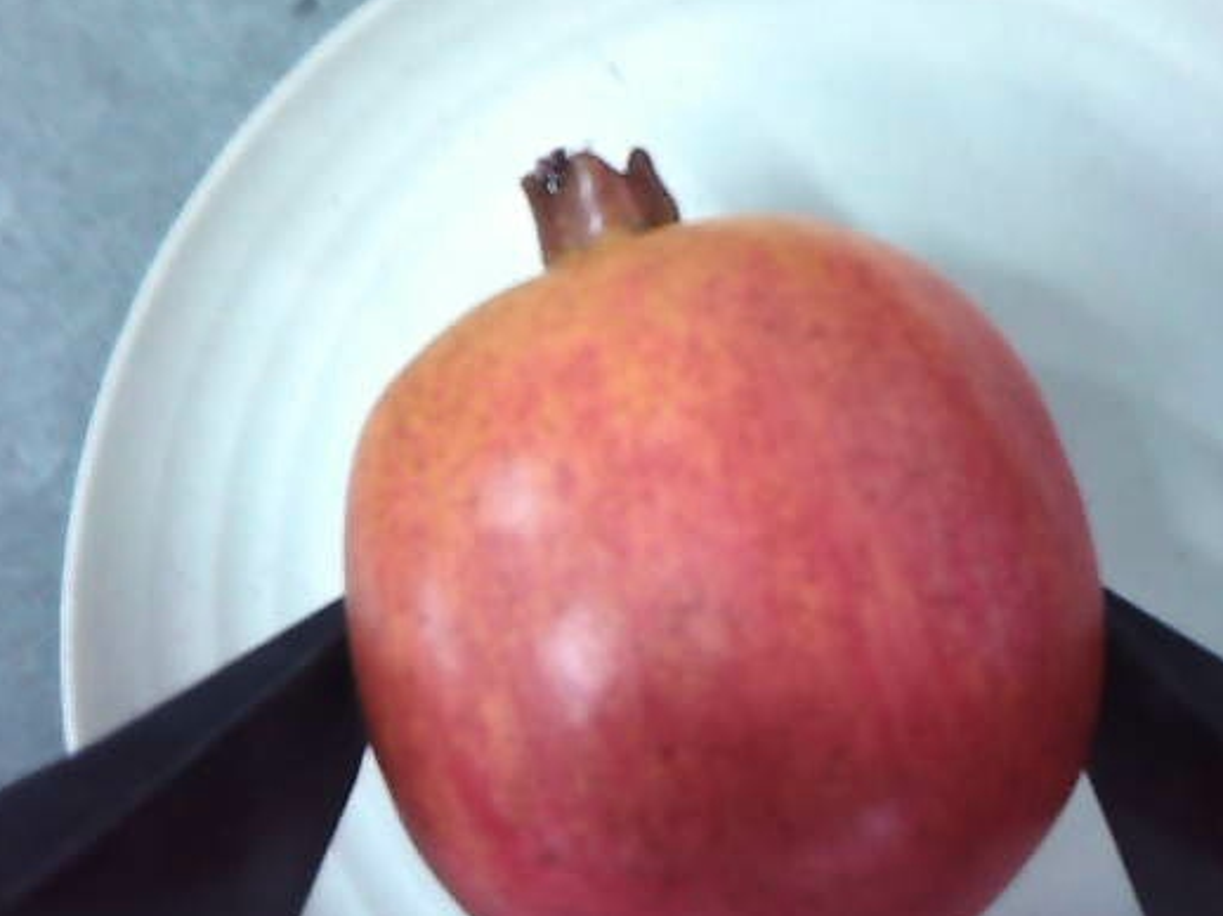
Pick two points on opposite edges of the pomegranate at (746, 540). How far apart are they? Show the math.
True size ≈ 6.6 cm
Edges: (348, 540), (1089, 540)
Size in pixels = 1089 − 348 = 741 px
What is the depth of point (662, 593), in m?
0.08
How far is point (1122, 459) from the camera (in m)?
0.15
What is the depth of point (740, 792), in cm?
7.7
